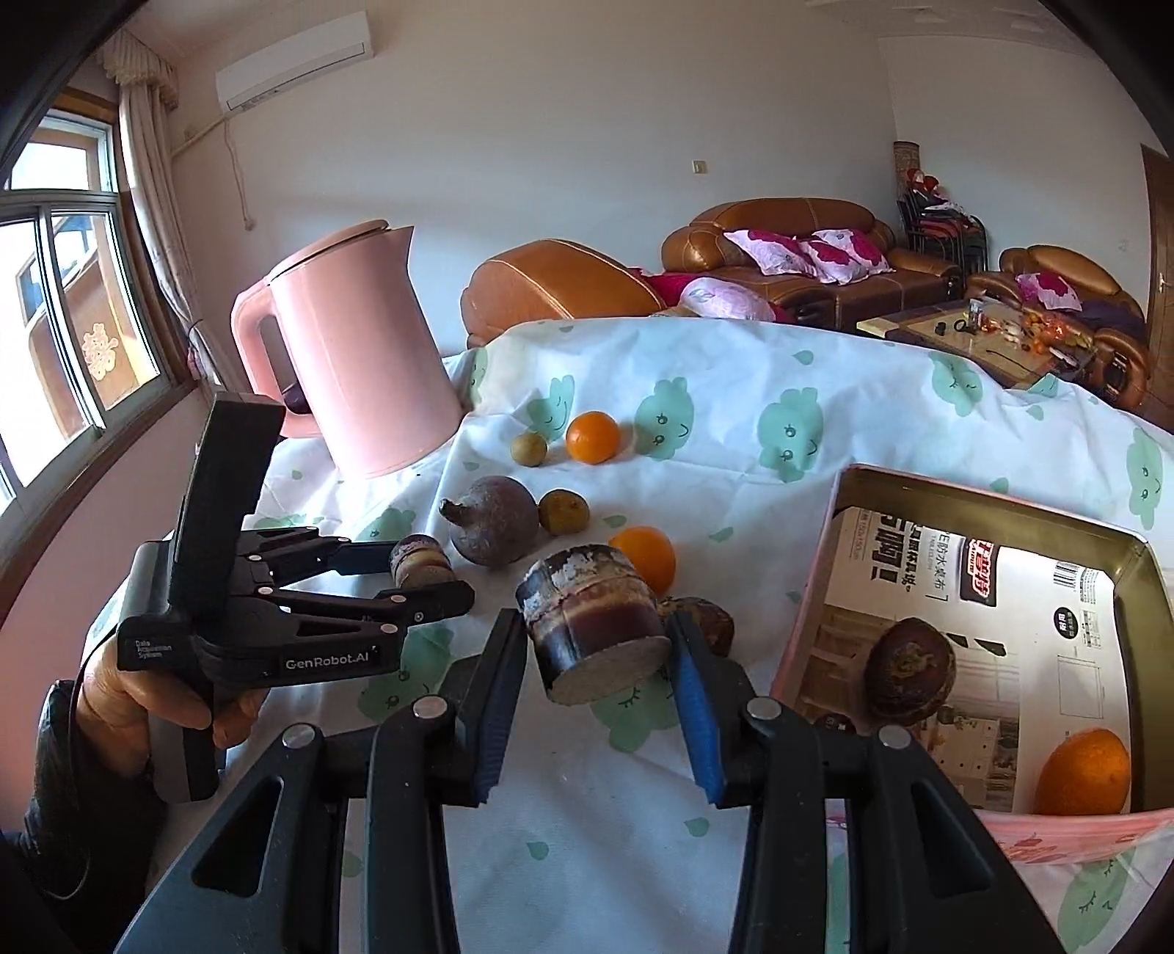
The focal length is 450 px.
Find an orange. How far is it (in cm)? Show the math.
Pixel: (650, 551)
Endpoints: (625, 527), (673, 577)
Size in pixels = sqrt((673 - 625)**2 + (577 - 527)**2) = 69 px
Real size ~ 3.2 cm
Depth = focal length * real size / size in pixels = 450 * 3.2 / 69 = 20.9 cm
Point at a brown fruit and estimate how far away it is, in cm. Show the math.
Pixel: (564, 514)
Endpoints: (562, 490), (566, 534)
Size in pixels = sqrt((566 - 562)**2 + (534 - 490)**2) = 44 px
Real size ~ 2.5 cm
Depth = focal length * real size / size in pixels = 450 * 2.5 / 44 = 25.6 cm
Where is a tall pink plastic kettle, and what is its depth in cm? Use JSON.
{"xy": [365, 356], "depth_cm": 32.5}
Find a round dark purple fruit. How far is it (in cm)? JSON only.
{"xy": [910, 667], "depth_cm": 12.3}
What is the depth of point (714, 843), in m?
0.116
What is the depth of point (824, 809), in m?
0.049
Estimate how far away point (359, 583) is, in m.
0.245
